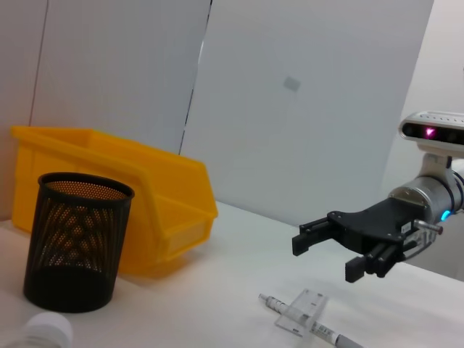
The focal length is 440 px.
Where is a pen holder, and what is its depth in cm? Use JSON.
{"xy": [73, 250], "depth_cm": 37.4}
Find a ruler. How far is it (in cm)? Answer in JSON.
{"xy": [304, 314], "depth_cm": 46.0}
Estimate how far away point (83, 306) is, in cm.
38.5
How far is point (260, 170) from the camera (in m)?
0.874
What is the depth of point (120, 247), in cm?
40.5
